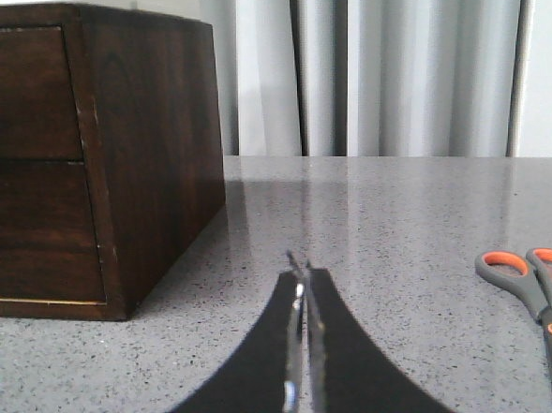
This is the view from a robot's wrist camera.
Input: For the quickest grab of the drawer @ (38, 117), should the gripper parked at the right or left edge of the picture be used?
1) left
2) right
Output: 1) left
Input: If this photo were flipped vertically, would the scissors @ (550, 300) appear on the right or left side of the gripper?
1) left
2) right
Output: 2) right
